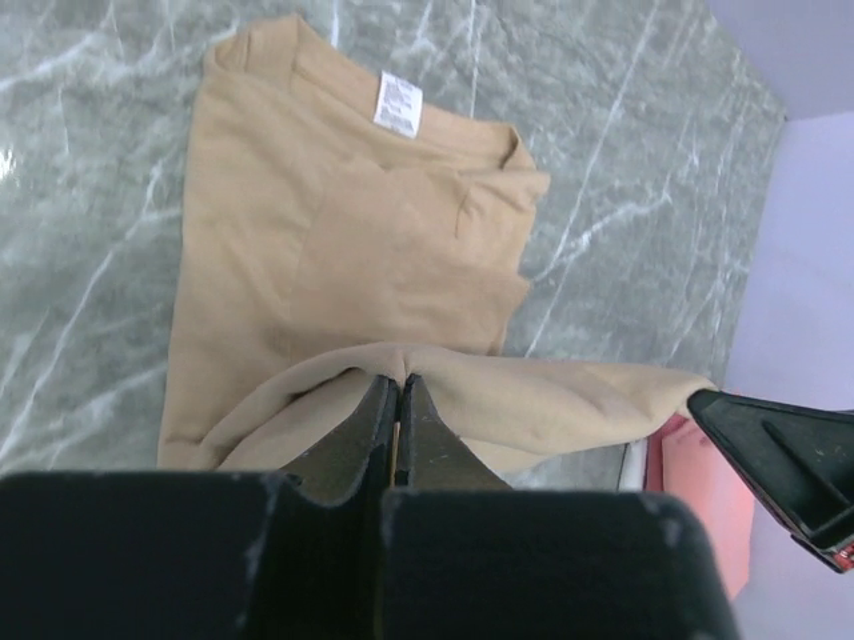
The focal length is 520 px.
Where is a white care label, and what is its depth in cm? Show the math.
Pixel: (402, 99)
Edges: (395, 131), (404, 80)
Apparent span = sqrt((404 - 395)^2 + (131 - 80)^2) = 52 px
Actual span: about 3.1 cm
Distance = focal length * actual span / apparent span = 520 * 3.1 / 52 = 31.0 cm
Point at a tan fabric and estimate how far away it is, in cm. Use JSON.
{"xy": [339, 234], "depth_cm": 31.3}
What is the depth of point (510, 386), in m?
0.183
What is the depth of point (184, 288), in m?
0.265
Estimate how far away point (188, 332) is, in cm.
27.0
